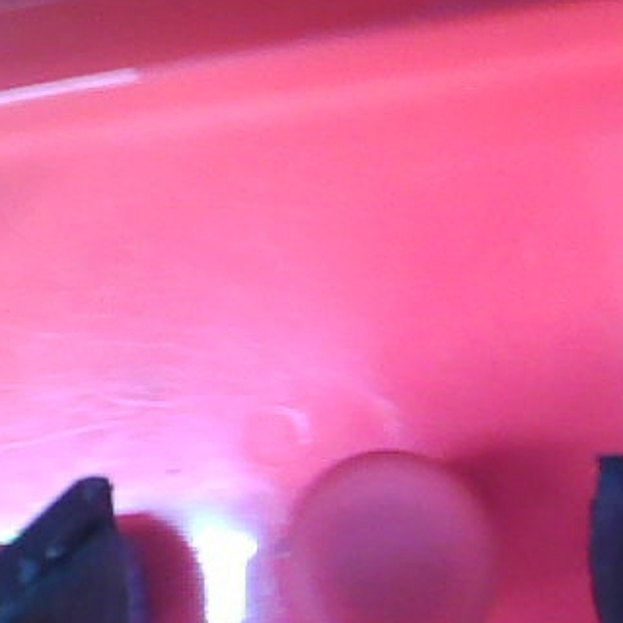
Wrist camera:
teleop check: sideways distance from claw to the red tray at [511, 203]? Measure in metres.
0.040 right
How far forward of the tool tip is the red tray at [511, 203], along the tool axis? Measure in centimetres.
15.2
